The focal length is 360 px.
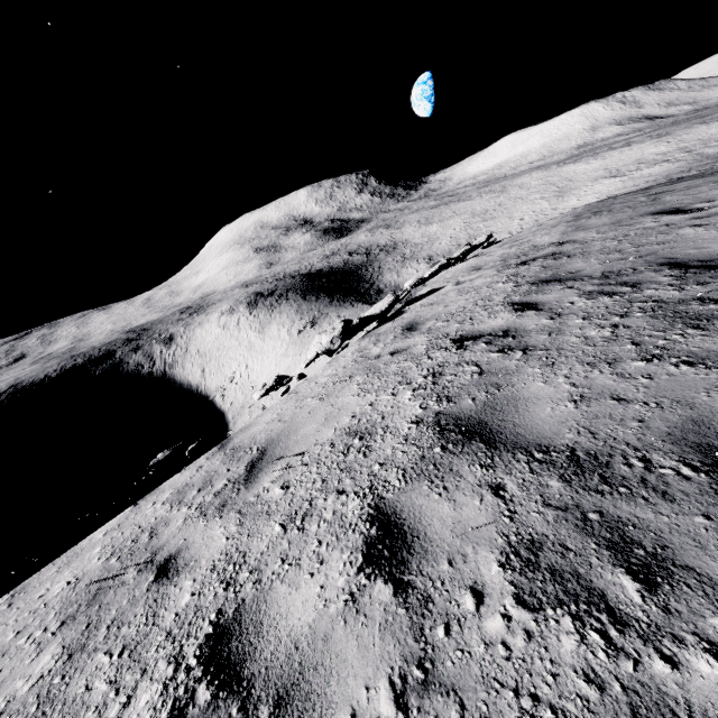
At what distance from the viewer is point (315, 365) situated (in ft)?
173

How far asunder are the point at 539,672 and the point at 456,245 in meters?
82.7

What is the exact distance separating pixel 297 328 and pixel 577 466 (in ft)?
207

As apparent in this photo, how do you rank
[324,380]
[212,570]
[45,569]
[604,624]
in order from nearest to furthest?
[604,624] → [212,570] → [45,569] → [324,380]

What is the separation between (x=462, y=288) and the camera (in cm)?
832

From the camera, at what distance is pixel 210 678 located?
1824 millimetres

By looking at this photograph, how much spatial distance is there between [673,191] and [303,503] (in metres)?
12.4

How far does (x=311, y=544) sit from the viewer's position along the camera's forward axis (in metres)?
2.42

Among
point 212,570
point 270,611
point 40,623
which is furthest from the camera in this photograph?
point 40,623

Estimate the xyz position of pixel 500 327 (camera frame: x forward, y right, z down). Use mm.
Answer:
(4715, 1864, -420)

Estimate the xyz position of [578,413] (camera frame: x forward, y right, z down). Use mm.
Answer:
(2656, 1623, 403)

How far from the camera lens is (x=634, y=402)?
2.57 m

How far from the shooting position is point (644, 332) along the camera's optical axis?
3387 mm

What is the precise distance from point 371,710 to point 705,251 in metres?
6.26

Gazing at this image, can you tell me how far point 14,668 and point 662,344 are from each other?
5.63 metres

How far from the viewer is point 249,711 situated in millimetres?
1586

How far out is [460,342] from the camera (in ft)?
15.9

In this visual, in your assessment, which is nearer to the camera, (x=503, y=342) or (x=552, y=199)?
(x=503, y=342)

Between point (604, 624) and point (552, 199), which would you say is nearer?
point (604, 624)

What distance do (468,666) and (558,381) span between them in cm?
234

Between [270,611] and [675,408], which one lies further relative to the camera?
[675,408]

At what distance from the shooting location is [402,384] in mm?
4410

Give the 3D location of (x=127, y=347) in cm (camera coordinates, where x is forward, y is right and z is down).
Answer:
(7681, -4957, -252)
